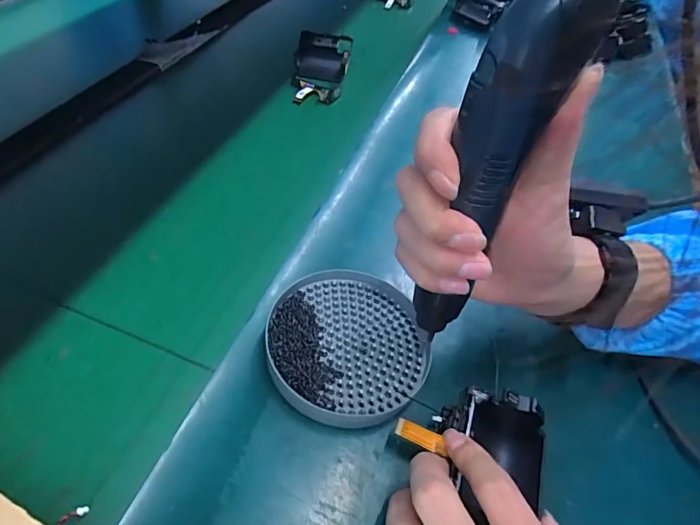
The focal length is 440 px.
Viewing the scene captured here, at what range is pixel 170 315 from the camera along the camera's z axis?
33.1 centimetres

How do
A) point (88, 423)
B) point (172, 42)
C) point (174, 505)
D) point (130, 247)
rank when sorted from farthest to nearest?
point (172, 42), point (130, 247), point (88, 423), point (174, 505)

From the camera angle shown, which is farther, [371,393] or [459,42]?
[459,42]

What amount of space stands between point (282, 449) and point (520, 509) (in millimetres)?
135

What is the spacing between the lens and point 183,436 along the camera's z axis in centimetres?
26.4

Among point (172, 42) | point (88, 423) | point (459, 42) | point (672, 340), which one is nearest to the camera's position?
point (88, 423)

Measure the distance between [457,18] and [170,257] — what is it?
612 millimetres

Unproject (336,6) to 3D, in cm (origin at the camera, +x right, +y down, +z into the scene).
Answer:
(-3.8, -64.9, 112.8)

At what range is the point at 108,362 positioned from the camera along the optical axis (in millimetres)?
302

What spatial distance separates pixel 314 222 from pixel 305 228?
11 mm

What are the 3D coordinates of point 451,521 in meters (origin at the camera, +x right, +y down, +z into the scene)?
(0.044, 0.113, 0.199)

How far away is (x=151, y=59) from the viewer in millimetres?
565

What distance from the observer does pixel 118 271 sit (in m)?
0.350

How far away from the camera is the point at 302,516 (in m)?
0.251

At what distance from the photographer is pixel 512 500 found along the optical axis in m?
0.210

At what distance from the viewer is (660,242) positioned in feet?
1.049

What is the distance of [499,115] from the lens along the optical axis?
0.197 meters

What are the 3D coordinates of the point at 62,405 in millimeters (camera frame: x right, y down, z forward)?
(-191, 95, 278)

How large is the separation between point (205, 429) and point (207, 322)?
0.088m

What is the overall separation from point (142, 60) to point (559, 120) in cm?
54.4

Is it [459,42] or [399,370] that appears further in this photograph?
[459,42]

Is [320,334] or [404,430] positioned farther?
[320,334]

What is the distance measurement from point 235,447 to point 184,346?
89mm
